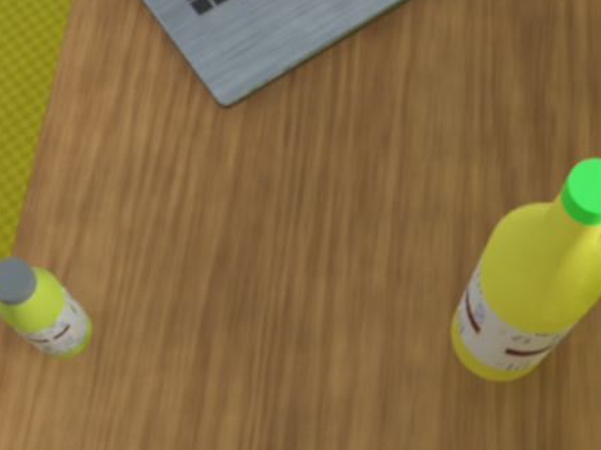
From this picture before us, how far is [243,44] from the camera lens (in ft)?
2.753

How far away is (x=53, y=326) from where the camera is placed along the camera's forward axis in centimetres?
68.3

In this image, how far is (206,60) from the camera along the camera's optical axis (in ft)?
2.736

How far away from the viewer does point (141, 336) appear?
758 millimetres

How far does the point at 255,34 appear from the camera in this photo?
0.842 m

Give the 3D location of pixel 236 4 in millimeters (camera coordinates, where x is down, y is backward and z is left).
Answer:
(-201, -854, 58)

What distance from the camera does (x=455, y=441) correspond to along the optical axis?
2.365 ft

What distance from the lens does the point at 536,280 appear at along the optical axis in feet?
1.785

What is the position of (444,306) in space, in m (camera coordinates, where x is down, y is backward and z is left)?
(0.066, -0.759, -0.118)

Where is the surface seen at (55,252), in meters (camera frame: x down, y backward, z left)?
(0.023, -0.786, 0.203)

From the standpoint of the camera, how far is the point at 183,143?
2.685 feet

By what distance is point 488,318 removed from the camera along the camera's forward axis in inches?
24.38
